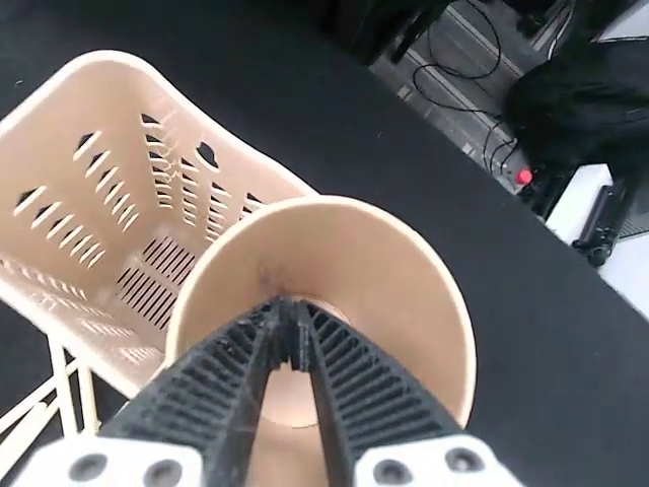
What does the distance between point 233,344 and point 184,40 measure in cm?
26.6

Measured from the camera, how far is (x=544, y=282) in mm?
333

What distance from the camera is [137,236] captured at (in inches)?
10.39

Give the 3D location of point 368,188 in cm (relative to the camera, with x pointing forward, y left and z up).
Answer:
(31.7, -3.4, 3.4)

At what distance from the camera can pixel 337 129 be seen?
321mm

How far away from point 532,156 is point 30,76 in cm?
73.9

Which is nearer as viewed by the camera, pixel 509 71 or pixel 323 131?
pixel 323 131

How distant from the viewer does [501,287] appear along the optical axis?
1.065 ft

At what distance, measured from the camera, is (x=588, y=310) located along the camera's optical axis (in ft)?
1.105

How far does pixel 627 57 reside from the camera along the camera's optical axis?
64.6cm

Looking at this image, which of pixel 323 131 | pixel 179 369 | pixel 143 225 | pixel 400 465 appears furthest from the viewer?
pixel 323 131

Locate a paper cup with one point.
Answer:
(355, 264)

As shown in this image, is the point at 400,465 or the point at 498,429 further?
the point at 498,429

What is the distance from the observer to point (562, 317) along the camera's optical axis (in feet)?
1.085

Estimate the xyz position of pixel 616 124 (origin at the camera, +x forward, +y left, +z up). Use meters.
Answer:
(0.644, -0.414, 0.157)

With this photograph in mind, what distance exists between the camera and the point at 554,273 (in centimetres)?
33.7

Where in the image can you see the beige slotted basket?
(113, 203)

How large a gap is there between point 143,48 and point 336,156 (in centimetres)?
14.4

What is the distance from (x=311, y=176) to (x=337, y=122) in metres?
0.045
